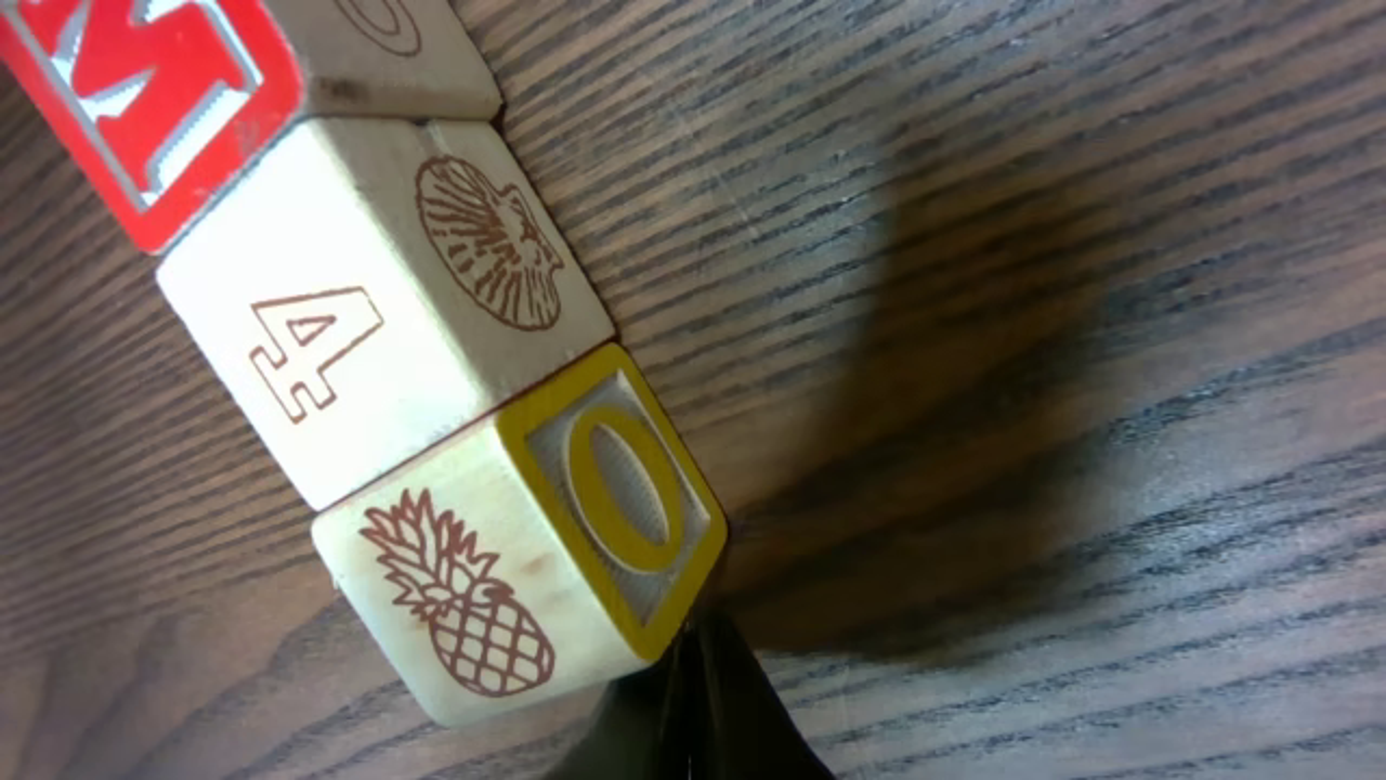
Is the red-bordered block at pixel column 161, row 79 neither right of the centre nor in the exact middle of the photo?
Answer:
yes
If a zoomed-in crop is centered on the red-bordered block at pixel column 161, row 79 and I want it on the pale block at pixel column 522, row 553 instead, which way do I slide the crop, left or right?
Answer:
right
